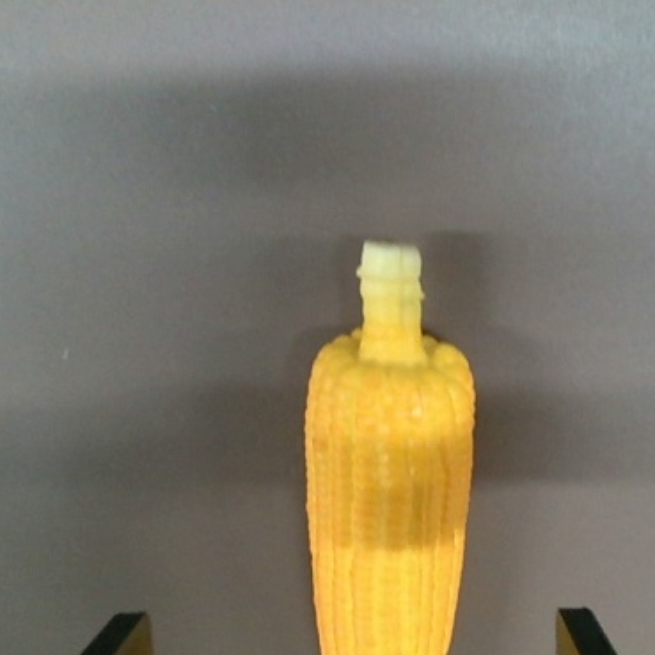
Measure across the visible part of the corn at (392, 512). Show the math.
True size ≈ 5.0 cm
Edge pixels: (308, 508), (466, 516)
Apparent size = √((466 − 308)² + (516 − 508)²) = 158 px
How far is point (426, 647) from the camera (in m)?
0.230
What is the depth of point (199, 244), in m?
0.221
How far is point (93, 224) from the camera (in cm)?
22.2
